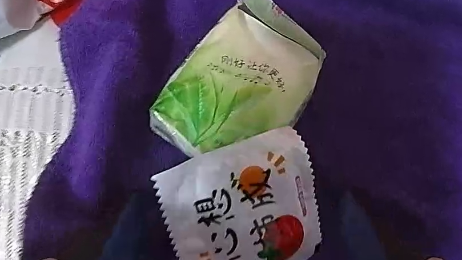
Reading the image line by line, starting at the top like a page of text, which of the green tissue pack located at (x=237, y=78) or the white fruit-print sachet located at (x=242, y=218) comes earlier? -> the green tissue pack
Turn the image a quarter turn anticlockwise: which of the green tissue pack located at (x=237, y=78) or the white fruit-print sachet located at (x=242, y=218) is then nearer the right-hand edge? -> the white fruit-print sachet
